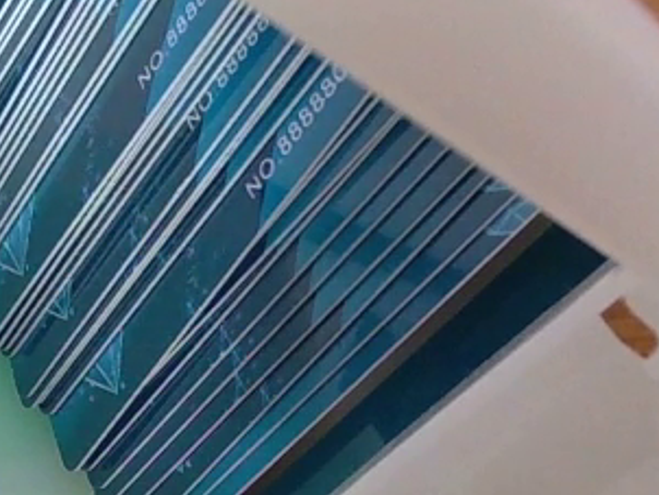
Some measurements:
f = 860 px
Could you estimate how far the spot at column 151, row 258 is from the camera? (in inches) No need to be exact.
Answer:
About 5 inches.
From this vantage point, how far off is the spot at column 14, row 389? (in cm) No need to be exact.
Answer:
About 14 centimeters.
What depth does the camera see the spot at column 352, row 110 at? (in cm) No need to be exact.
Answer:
About 10 centimeters.
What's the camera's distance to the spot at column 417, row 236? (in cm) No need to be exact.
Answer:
About 10 centimeters.
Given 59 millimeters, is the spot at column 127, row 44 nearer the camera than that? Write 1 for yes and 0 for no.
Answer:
0
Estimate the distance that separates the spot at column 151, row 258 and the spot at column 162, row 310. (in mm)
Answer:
About 8 millimeters.
